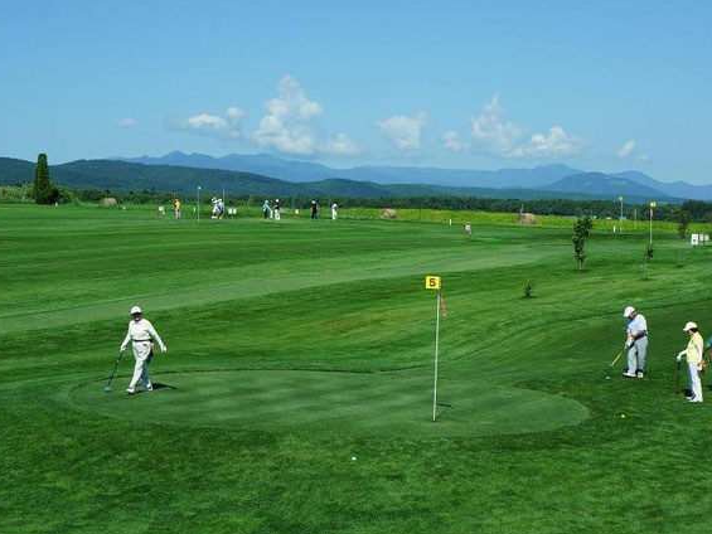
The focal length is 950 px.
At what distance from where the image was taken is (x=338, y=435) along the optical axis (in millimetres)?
20232

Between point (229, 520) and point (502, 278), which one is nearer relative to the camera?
point (229, 520)

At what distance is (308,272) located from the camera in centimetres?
6122

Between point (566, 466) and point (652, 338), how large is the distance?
20.2 meters

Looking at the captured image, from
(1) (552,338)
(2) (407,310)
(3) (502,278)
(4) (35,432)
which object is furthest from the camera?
(3) (502,278)

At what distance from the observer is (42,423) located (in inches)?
856

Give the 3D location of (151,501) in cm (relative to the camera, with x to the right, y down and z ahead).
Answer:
(-361, 416, 1697)

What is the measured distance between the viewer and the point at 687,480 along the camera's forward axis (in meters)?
18.4

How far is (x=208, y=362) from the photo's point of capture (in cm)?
3219

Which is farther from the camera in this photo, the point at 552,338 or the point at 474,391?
the point at 552,338

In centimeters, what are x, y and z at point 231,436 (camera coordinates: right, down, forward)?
(-264, 359, 2024)

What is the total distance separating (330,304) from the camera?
158ft

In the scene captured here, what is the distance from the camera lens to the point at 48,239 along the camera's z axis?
78.9 m

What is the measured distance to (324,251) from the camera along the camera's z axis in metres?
73.7

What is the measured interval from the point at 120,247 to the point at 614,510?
206ft

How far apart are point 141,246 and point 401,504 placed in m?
62.1

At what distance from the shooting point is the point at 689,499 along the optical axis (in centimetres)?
1730

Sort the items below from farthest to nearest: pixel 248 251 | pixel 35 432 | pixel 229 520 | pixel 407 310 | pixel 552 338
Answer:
pixel 248 251
pixel 407 310
pixel 552 338
pixel 35 432
pixel 229 520

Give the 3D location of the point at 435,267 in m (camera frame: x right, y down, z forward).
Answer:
(5.31, 0.04, 63.52)

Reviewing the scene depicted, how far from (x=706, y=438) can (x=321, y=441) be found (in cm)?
898

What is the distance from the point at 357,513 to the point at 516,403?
8.86 meters

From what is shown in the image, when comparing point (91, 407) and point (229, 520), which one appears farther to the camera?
point (91, 407)

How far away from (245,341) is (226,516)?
22.7 metres
